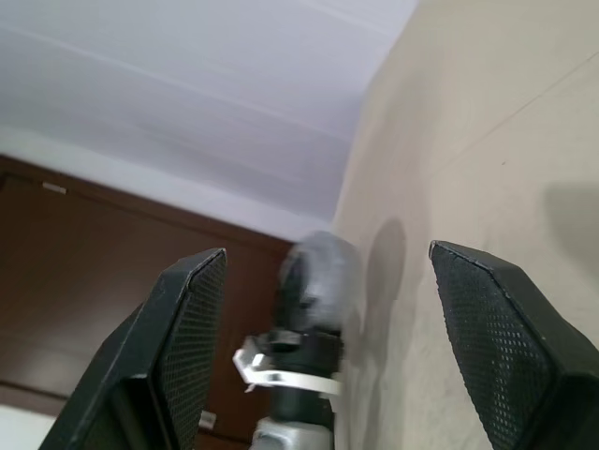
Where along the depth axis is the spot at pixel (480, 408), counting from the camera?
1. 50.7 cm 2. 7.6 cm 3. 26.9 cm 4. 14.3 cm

2

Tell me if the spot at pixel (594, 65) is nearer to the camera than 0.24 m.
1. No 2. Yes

2

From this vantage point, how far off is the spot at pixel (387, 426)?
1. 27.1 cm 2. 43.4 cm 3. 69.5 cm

1

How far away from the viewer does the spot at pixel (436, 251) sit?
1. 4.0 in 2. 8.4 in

1

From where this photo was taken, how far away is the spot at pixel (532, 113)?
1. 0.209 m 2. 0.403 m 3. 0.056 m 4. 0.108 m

1

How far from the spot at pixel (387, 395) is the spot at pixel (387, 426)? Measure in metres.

0.021 m

